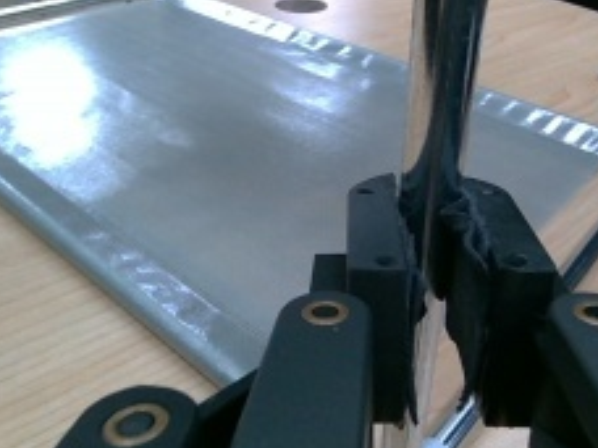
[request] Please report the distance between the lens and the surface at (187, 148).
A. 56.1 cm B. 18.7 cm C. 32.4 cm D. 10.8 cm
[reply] C
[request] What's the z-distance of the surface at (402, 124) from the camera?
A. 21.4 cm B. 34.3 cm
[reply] B
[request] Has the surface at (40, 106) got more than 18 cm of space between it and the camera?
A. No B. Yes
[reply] B
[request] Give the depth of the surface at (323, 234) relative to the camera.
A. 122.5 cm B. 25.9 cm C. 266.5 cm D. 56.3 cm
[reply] B
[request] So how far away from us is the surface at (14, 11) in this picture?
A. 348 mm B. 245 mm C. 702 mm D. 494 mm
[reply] D
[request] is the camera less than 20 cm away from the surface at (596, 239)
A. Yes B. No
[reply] B
